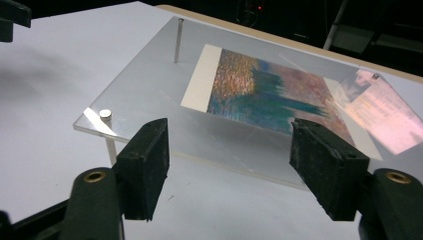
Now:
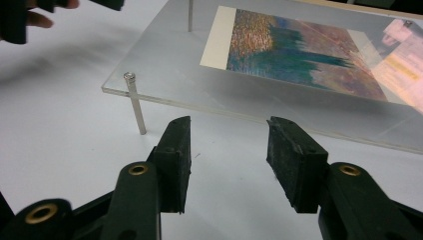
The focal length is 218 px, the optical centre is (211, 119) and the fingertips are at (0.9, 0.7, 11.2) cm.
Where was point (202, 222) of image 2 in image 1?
out of view
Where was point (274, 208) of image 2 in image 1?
out of view
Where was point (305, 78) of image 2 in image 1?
[283, 126]
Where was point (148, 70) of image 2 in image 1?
[126, 107]
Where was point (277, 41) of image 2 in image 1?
[259, 85]
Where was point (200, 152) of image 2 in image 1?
[173, 194]
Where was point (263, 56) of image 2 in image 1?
[244, 100]
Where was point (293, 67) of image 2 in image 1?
[272, 113]
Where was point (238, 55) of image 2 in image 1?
[220, 97]
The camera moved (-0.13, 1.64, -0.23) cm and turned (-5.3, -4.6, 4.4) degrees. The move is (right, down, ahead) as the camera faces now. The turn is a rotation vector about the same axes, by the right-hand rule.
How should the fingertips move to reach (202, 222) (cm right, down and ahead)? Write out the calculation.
In image 1: out of view, so can't triangulate
Estimated depth ≈ 15.1 cm
Right of the camera = (x − centre x) × depth ÷ focal length = (202 − 211) × 15.1 ÷ 218 = -0.6 cm
Down from the camera = (y − centre y) × depth ÷ focal length = (222 − 119) × 15.1 ÷ 218 = 7.1 cm
From the fingertips = (right, down, depth) − fingertips = (-0.6, 7.1, 15.1) − (0.9, 0.7, 11.2) = (-1.5, 6.4, 3.9) cm
If I closed now, would that point be between the fingertips? no
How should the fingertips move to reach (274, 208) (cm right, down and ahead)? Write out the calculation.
In image 1: out of view, so can't triangulate
Estimated depth ≈ 15.5 cm
Right of the camera = (x − centre x) × depth ÷ focal length = (274 − 211) × 15.5 ÷ 218 = 4.5 cm
Down from the camera = (y − centre y) × depth ÷ focal length = (208 − 119) × 15.5 ÷ 218 = 6.3 cm
From the fingertips = (right, down, depth) − fingertips = (4.5, 6.3, 15.5) − (0.9, 0.7, 11.2) = (3.6, 5.6, 4.3) cm
If I closed now, would that point be between the fingertips? no
